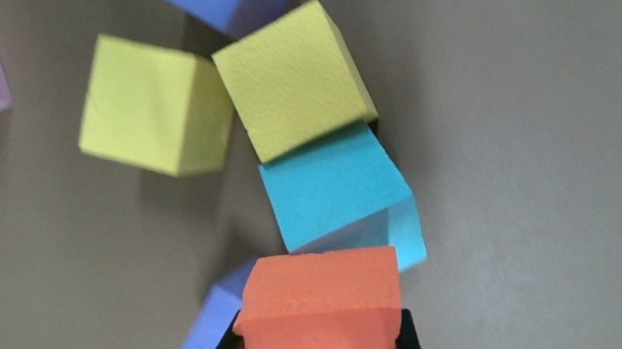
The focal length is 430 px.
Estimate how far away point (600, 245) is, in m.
0.256
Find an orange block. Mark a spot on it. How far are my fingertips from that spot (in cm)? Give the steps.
Where the fingertips would meet: pixel (324, 329), depth: about 16.4 cm
Orange block: pixel (319, 320), depth: about 13.3 cm
Ahead = object depth - fingertip depth = 13.3 - 16.4 = -3.1 cm
Right of the fingertips: about 0.1 cm
Down from the fingertips: about -1.4 cm
Total distance = sqrt(ahead^2 + right^2 + down^2) = sqrt((-3.1)^2 + 0.1^2 + (-1.4)^2) = 3.4 cm
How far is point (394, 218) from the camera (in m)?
0.214
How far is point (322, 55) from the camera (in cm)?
21.0
